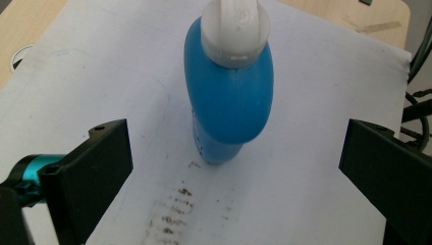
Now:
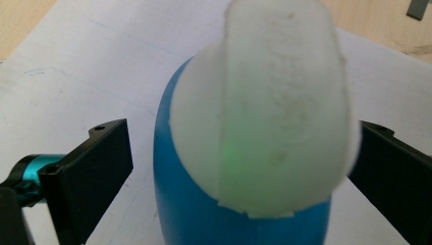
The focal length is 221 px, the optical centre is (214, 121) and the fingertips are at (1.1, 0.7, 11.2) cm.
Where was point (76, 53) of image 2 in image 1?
[93, 36]
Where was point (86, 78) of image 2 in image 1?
[103, 56]
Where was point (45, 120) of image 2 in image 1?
[72, 90]
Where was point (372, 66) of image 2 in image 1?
[330, 41]
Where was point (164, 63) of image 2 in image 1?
[167, 43]
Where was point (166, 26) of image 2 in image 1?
[166, 13]
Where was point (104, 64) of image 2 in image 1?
[117, 45]
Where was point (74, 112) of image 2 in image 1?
[96, 83]
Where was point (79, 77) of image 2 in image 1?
[98, 55]
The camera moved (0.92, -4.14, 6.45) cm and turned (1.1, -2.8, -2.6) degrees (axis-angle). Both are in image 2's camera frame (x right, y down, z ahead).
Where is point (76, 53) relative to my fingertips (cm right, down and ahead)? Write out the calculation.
Match in image 1: (93, 36)
Lens distortion: small
Without the rotation = (93, 36) rotated by (-1.1, 2.8, 2.6) degrees = (111, 38)
Parallax in x = 111 - 76 = 35 px
Pixels from centre = 111 - 214 = -103 px
Depth = (focal length · move right - pixels from centre · move ahead) / parallax = (221 · 0.92 - (-103) · 6.45) / 35 = (203.32 - (-664.35)) / 35 = 867.67 / 35 = 24.8 cm
Right of the camera = (x - centre x) · depth / focal length = (76 - 214) · 24.8 / 221 = -15.5 cm
Down from the camera = (y - centre y) · depth / focal length = (53 - 121) · 24.8 / 221 = -7.6 cm
From the fingertips = (right, down, depth) - fingertips = (-15.5, -7.6, 24.8) - (1.1, 0.7, 11.2) = (-16.6, -8.3, 13.6) cm
Would closing now pinch that exact spot? no
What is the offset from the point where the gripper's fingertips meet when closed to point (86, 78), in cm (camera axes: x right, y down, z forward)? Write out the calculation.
Match in image 1: (103, 56)
Lens distortion: small
Without the rotation = (103, 56) rotated by (-1.1, 2.8, 2.6) degrees = (120, 57)
Parallax in x = 120 - 86 = 34 px
Pixels from centre = 120 - 214 = -94 px
Depth = (focal length · move right - pixels from centre · move ahead) / parallax = (221 · 0.92 - (-94) · 6.45) / 34 = (203.32 - (-606.3)) / 34 = 809.62 / 34 = 23.8 cm
Right of the camera ≈ -14.0 cm
Down from the camera ≈ -4.8 cm
From the fingertips = (right, down, depth) - fingertips = (-14.0, -4.8, 23.8) - (1.1, 0.7, 11.2) = (-15.1, -5.5, 12.6) cm
Would closing now pinch that exact spot? no
